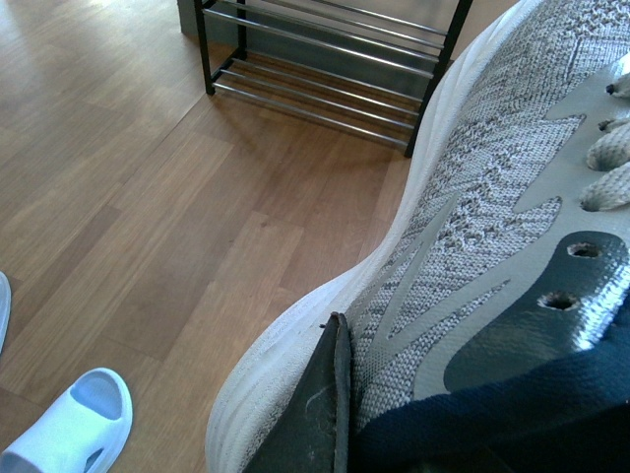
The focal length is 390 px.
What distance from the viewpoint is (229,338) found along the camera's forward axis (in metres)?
0.58

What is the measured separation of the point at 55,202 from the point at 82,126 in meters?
0.21

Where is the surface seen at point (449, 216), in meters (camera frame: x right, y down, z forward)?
(0.032, -0.006, 0.092)

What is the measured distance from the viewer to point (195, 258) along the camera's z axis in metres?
0.66

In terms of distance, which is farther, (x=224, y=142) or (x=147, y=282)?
(x=224, y=142)

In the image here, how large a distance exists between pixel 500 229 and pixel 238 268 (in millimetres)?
602

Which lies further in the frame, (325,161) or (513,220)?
(325,161)

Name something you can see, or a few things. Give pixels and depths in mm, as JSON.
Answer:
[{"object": "pale blue slide sandal", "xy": [74, 424], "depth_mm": 492}]

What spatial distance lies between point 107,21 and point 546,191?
1.34 meters

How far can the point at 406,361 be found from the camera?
0.07 meters

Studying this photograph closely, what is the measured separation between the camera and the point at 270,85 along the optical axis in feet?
3.13

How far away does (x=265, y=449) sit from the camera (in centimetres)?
6.2

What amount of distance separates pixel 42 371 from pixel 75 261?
179 mm

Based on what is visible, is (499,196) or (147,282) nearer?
(499,196)

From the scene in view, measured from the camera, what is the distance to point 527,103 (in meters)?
0.11

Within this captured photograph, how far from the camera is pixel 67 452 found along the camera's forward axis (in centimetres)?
47.5

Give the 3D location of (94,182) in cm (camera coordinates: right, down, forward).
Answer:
(-41.3, -11.1, 73.4)

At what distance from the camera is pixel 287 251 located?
68.6 centimetres
